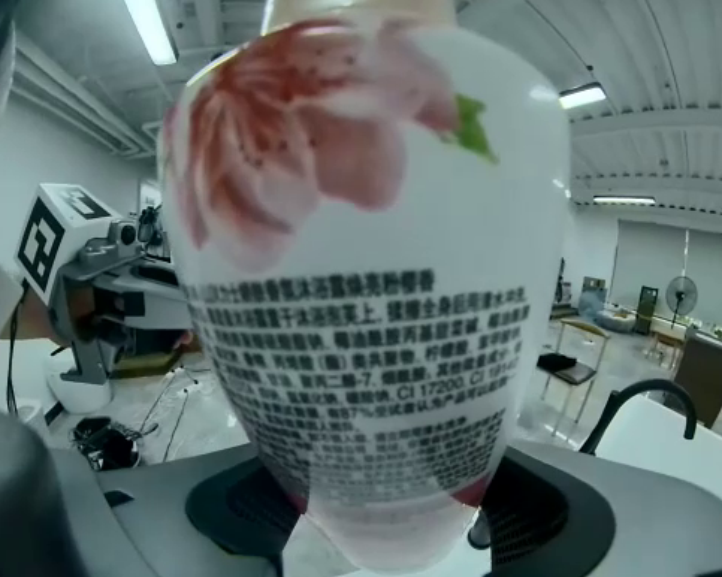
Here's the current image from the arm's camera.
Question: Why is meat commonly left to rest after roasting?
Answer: Resting helps the meat retain its juices when it is carved.

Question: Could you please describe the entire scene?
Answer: A white bottle decorated with a pink blossom and lines of dark printed text fills the centre of the view, with dark gripper parts on either side of its base. Behind it is a bright room with ceiling lights, a chair and a standing fan on the right, and a mechanical device bearing black-and-white square markers on the left.

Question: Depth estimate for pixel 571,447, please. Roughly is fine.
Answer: Approximately 31 inches.

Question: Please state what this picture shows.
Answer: The picture shows a close-up of a white bottle with a pink flower design and printed Chinese text, held by a gripper in a large indoor room.

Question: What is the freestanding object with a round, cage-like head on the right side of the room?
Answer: An electric fan.

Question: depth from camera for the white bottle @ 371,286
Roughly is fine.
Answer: Around 3 inches.

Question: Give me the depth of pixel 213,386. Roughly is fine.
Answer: About 63 inches from the camera.

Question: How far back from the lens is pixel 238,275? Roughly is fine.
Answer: Maybe 3 inches.

